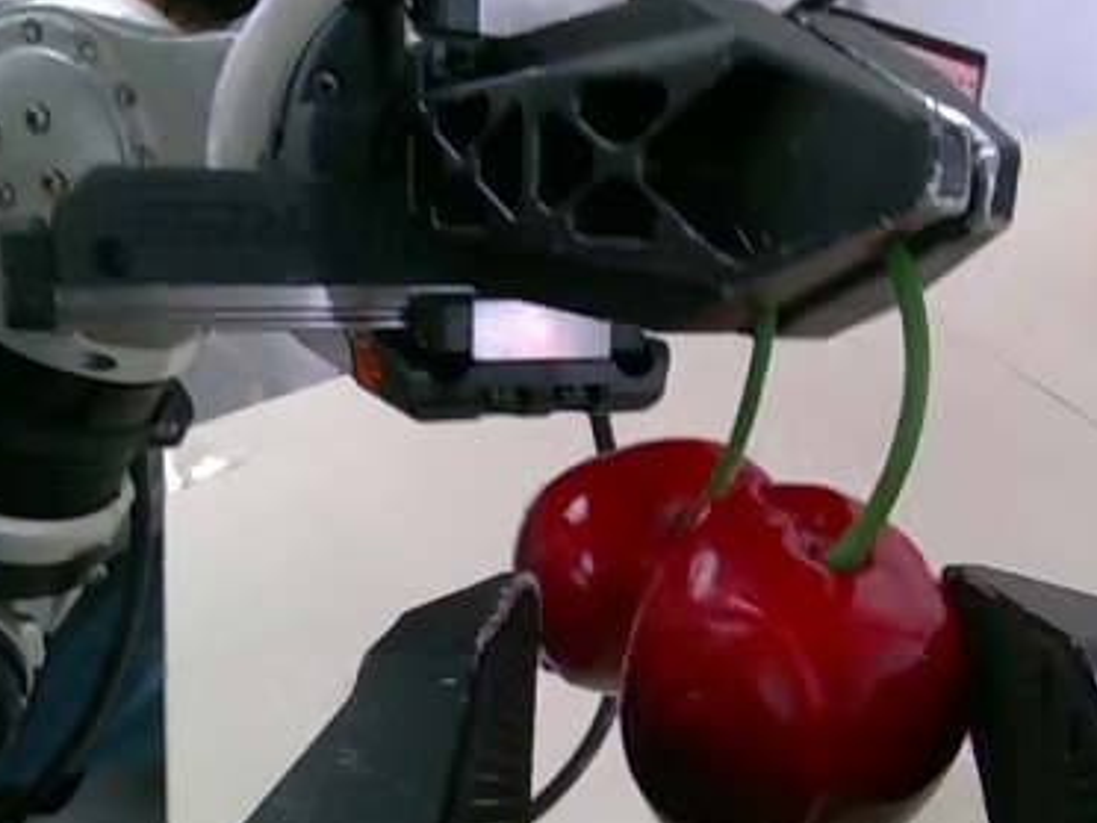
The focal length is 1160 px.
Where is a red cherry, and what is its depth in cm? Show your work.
Position in the image: (794, 712)
Edge pixels: (649, 593), (936, 785)
Size in the image = sqrt((936 - 649)**2 + (785 - 593)**2) = 345 px
Real size ~ 2.6 cm
Depth = focal length * real size / size in the image = 1160 * 2.6 / 345 = 8.7 cm
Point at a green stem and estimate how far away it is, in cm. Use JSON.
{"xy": [897, 275], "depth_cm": 8.7}
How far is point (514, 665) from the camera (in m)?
0.086
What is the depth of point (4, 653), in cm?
26.7
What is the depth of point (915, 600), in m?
0.088
